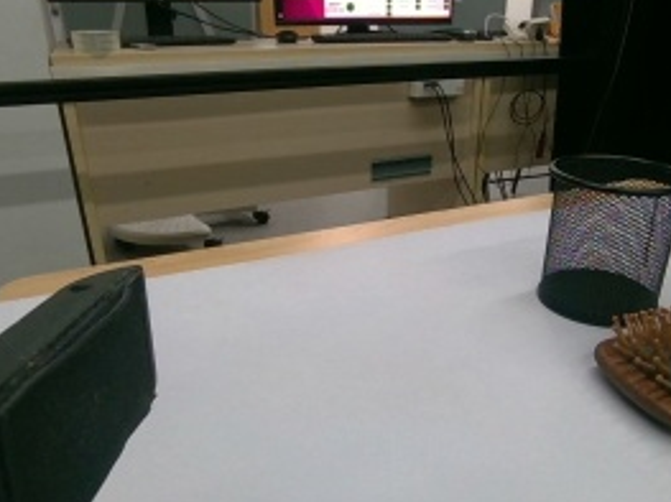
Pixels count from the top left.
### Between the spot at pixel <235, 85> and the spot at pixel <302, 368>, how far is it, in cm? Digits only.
92

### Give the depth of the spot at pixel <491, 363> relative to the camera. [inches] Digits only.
13

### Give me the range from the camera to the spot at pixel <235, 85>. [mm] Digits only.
1135

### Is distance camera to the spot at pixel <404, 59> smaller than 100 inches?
yes

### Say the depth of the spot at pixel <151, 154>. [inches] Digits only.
56

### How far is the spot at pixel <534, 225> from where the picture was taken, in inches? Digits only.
22

